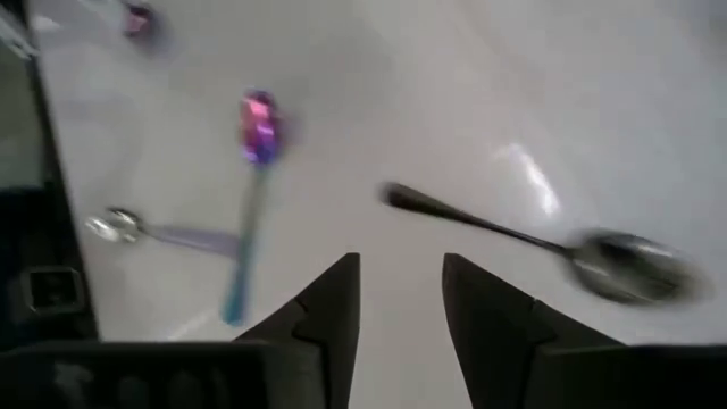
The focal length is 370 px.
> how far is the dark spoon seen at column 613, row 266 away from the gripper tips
The gap is 182mm.
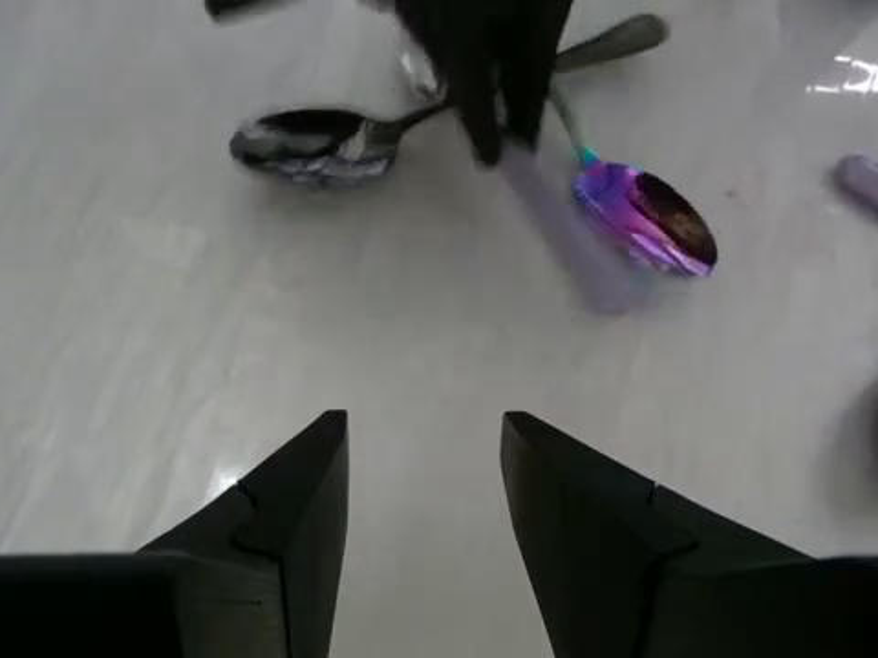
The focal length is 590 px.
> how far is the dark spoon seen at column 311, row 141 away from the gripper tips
The gap is 153mm.
